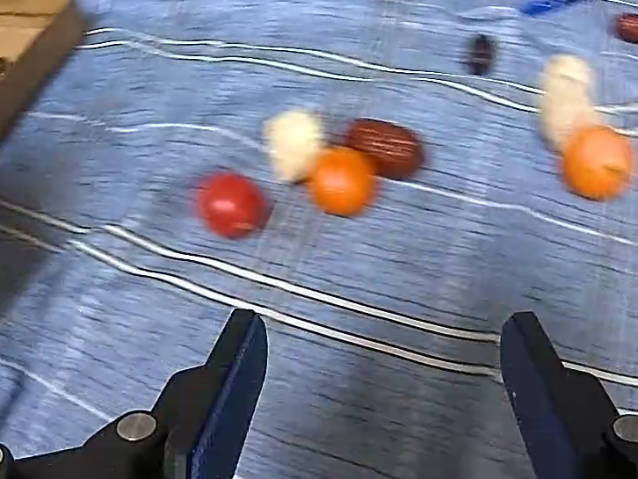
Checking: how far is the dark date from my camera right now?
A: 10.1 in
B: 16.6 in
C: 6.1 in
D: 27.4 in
A
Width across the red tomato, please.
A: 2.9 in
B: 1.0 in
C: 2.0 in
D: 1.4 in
D
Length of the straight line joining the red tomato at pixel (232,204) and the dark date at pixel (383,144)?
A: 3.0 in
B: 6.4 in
A
